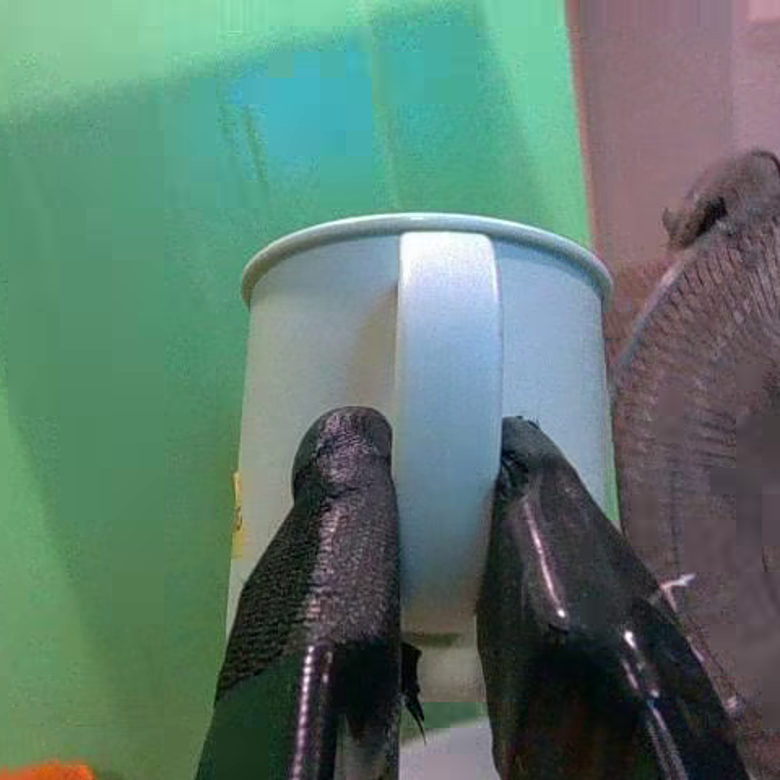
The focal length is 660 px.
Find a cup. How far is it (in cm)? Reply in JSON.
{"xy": [454, 324], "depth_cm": 8.0}
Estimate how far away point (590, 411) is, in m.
0.13
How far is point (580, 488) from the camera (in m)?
0.07
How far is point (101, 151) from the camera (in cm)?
26.5
